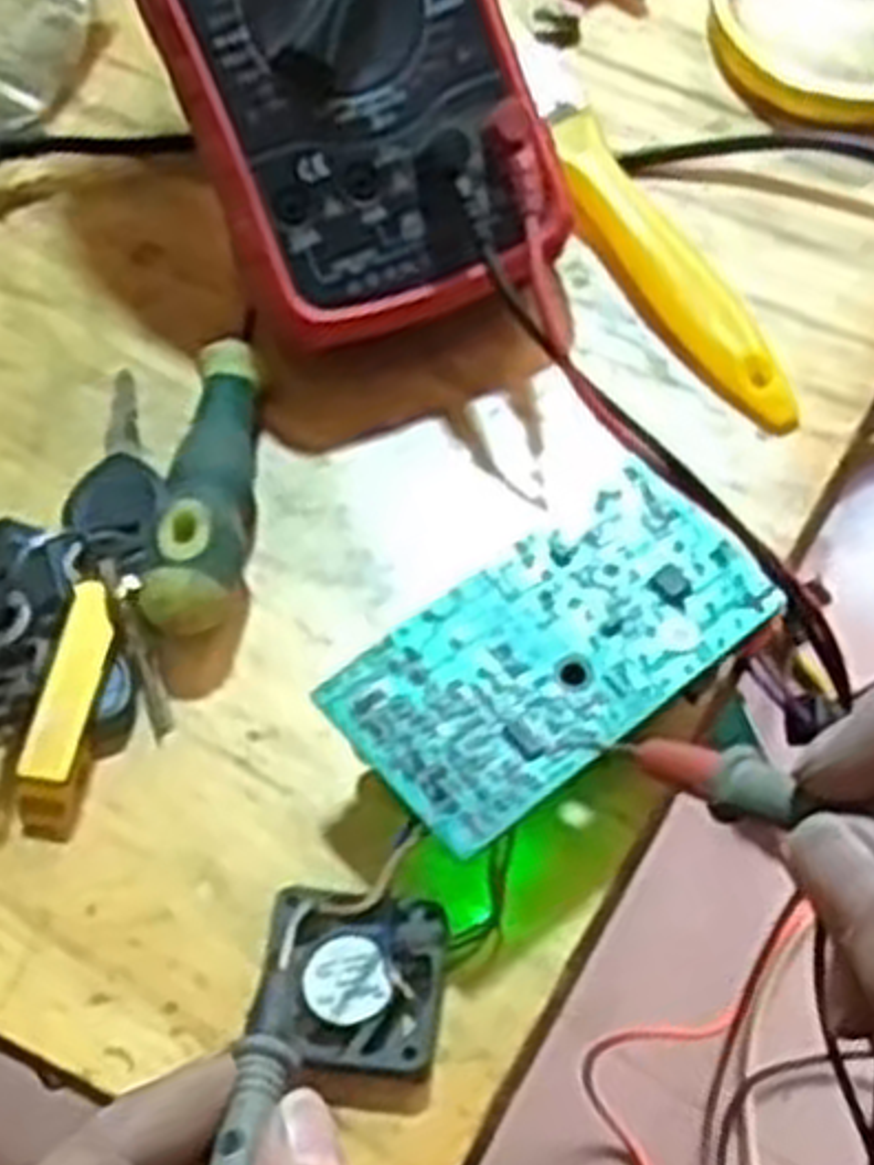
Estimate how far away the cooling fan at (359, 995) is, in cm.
39.2
